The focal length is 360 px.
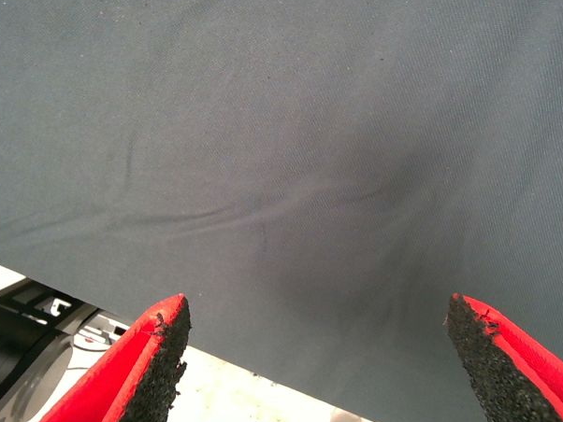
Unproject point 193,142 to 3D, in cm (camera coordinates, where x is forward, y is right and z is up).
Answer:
(17.1, -4.1, 3.2)

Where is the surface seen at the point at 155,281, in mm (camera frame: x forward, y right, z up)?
(199, -70, -39)

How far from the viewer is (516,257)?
17.7 centimetres

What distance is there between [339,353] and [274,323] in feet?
0.14

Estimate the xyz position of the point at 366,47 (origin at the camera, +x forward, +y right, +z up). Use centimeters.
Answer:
(15.2, 3.5, 6.9)

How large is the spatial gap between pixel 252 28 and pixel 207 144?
5.4cm

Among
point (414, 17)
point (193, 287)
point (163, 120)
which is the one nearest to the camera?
point (414, 17)

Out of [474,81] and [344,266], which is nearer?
[474,81]

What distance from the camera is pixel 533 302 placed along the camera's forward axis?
18.5cm

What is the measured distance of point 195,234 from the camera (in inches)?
7.39

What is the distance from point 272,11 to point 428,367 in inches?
7.97

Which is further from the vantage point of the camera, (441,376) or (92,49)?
(441,376)

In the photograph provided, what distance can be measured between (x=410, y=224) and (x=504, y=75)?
2.97 inches

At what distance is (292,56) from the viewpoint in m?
0.15

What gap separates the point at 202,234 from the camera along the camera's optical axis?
187 mm

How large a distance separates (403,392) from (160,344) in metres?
0.19

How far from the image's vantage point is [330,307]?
7.71 inches

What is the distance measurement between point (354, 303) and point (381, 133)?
0.299 feet

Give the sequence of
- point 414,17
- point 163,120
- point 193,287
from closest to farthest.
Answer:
point 414,17 → point 163,120 → point 193,287

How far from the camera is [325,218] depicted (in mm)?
178

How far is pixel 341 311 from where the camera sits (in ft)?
0.64

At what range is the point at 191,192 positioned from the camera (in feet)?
0.59

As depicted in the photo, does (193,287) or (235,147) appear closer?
(235,147)
